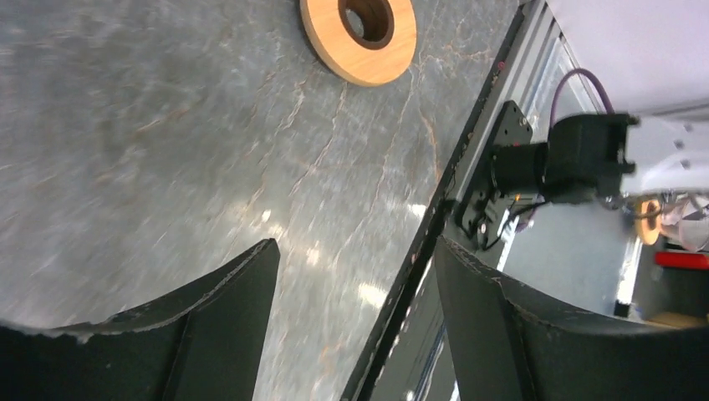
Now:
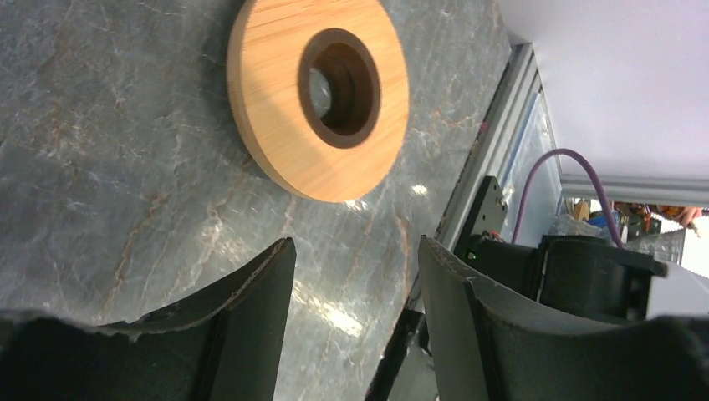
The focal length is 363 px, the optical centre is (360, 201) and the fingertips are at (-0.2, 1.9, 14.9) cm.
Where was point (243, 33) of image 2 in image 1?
out of view
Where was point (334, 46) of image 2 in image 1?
out of view
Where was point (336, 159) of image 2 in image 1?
[366, 55]
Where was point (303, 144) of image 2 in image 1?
[345, 43]
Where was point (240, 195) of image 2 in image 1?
[312, 80]
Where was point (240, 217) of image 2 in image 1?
[313, 93]
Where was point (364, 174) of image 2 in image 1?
[387, 68]
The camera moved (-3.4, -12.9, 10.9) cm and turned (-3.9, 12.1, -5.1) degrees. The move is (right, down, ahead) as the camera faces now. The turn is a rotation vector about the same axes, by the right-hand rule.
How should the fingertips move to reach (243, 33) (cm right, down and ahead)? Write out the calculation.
Match in image 1: out of view, so can't triangulate
Estimated depth: about 14.8 cm
Right of the camera = (x - centre x) * depth / focal length = (243 - 360) * 14.8 / 363 = -4.8 cm
Down from the camera = (y - centre y) * depth / focal length = (33 - 201) * 14.8 / 363 = -6.8 cm
From the fingertips = (right, down, depth) - fingertips = (-4.8, -6.8, 14.8) - (-0.2, 1.9, 14.9) = (-4.6, -8.7, -0.1) cm
Between the fingers? no
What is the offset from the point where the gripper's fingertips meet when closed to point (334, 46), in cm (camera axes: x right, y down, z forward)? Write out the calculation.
Match in image 1: out of view, so can't triangulate
Estimated depth: about 18.7 cm
Right of the camera = (x - centre x) * depth / focal length = (334 - 360) * 18.7 / 363 = -1.3 cm
Down from the camera = (y - centre y) * depth / focal length = (46 - 201) * 18.7 / 363 = -8.0 cm
From the fingertips = (right, down, depth) - fingertips = (-1.3, -8.0, 18.7) - (-0.2, 1.9, 14.9) = (-1.1, -9.9, 3.8) cm
Between the fingers? no
